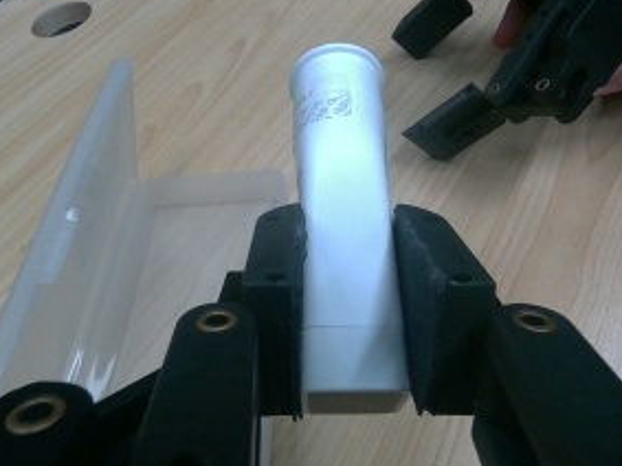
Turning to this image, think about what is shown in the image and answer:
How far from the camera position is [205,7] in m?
0.347

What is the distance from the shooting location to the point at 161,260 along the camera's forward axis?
0.221 m

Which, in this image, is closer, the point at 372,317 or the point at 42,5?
the point at 372,317

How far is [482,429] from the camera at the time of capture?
7.6 cm

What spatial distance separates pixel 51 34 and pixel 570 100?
37.2 centimetres

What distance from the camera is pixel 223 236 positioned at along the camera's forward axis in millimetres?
225

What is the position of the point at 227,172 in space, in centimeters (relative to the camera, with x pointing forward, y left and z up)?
(24.8, 4.4, 3.2)

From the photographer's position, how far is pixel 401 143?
0.799 ft

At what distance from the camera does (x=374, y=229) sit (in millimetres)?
101

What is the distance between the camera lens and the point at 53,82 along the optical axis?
321 mm

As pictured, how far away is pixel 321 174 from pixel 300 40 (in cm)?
22.6

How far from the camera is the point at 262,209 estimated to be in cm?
23.1

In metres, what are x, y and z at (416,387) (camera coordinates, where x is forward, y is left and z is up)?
(0.085, -0.019, -0.027)

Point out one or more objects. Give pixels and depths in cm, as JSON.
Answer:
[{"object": "light wood-grain table", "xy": [607, 242], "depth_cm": 19.7}]

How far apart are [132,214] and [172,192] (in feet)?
0.076

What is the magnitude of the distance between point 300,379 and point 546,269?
147 mm

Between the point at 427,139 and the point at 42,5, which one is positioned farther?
the point at 42,5

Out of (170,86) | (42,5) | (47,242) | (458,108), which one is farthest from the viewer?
(42,5)
